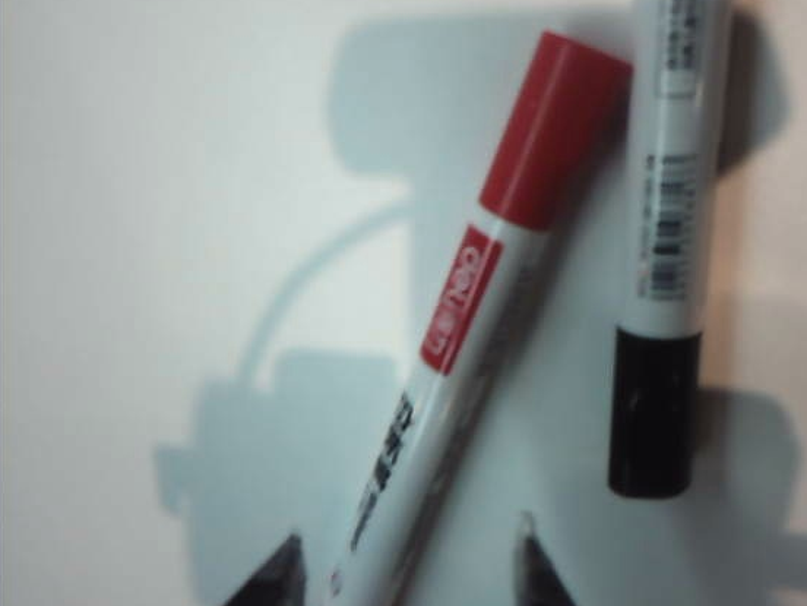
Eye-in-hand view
Question: Which side should I shove the black marker at pixel (660, 236) from, left or right, so it slides out of the frame across the closer side edge?
Answer: left

Question: If the red marker at pixel (477, 311) stays put and the black marker at pixel (660, 236) is nudged sideways toward it, is the black marker at pixel (660, 236) nudged right or left?
Answer: left

